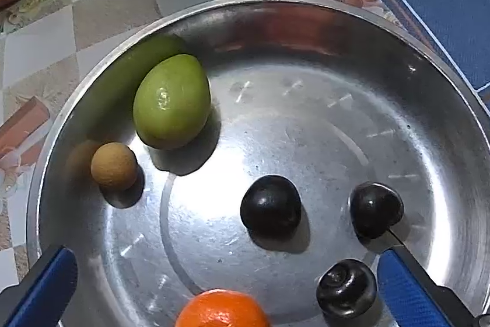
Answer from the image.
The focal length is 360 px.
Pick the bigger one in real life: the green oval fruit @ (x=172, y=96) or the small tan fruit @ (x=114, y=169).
The green oval fruit.
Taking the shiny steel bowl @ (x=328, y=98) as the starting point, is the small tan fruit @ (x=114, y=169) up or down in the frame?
Down.
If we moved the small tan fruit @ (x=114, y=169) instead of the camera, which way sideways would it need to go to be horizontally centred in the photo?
Right.
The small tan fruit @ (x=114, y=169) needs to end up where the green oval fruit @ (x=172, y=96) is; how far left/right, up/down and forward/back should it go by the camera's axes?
Right by 29mm / up by 36mm / back by 0mm.
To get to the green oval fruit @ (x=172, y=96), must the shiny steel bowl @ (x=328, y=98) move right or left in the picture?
Left.
